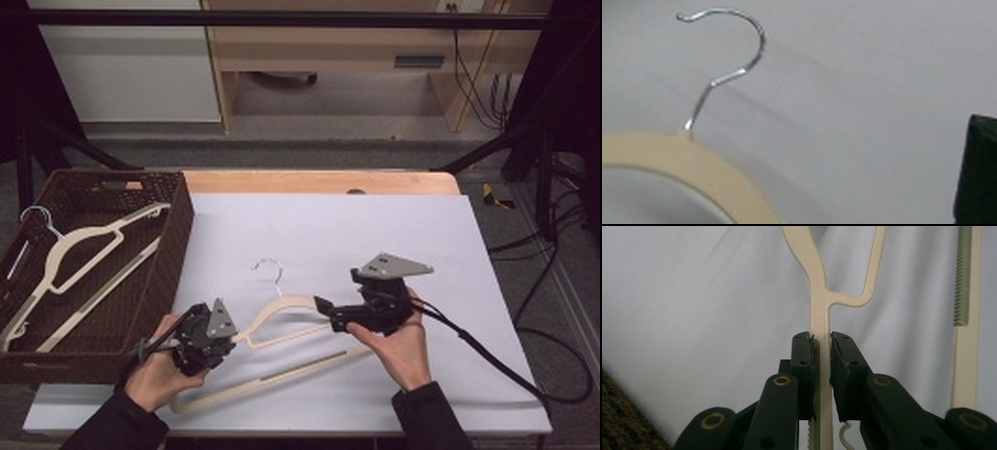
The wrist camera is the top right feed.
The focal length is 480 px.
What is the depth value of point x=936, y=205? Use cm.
23.8 cm
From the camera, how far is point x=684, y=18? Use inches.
13.2 in
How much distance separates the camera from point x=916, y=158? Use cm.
25.5 cm
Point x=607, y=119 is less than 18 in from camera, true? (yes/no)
yes
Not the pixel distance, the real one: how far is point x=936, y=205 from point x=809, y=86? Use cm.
9.9 cm
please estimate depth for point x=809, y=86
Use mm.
290 mm
